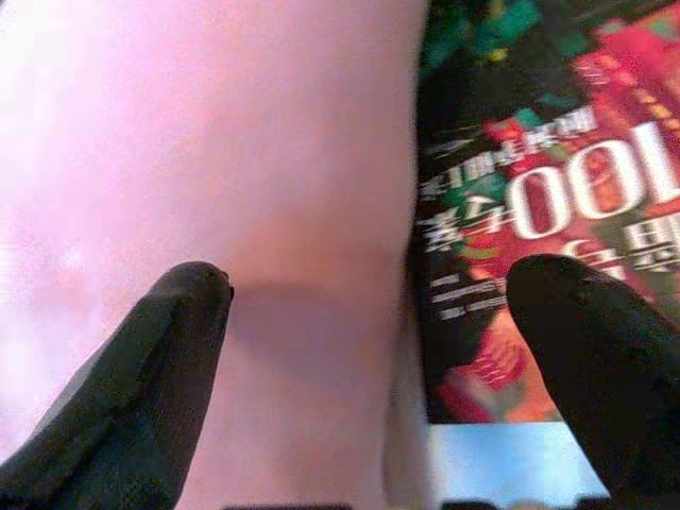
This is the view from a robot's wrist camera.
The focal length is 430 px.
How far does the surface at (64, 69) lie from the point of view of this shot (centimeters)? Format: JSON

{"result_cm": 10.6}

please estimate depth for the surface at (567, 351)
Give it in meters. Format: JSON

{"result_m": 0.081}

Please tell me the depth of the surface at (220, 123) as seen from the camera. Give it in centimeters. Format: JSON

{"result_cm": 10.9}

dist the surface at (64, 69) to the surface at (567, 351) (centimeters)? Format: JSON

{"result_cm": 13.1}

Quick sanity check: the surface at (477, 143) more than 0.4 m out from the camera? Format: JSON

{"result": false}

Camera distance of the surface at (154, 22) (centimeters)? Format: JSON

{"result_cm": 10.6}

